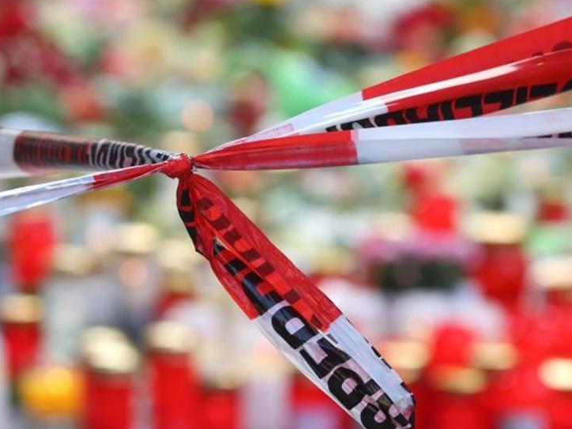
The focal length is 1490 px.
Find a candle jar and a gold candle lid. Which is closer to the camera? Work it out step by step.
Candle jar: pixel (109, 403), depth ≈ 169.7 cm
Gold candle lid: pixel (495, 228), depth ≈ 190.6 cm
Comparison: 169.7 < 190.6
Answer: candle jar
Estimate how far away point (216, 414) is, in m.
1.71
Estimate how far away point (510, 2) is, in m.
2.44
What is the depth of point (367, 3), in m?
2.42
